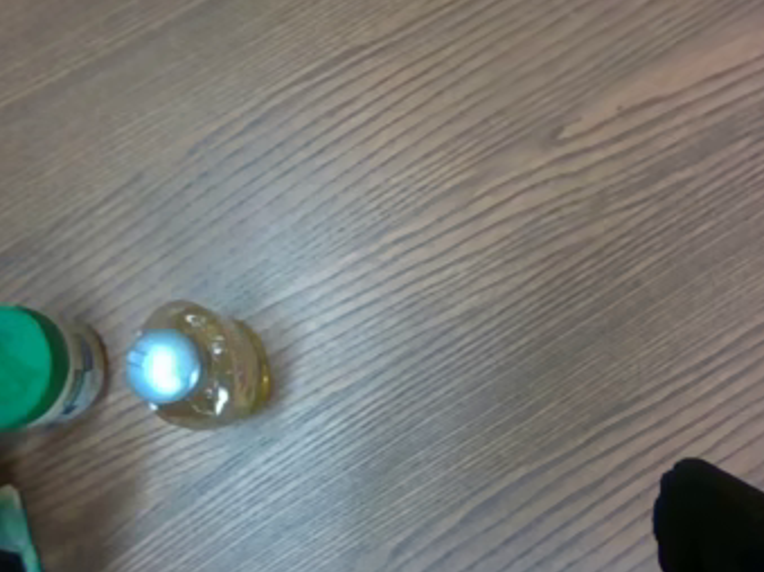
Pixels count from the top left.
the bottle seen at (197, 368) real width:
0.061 m
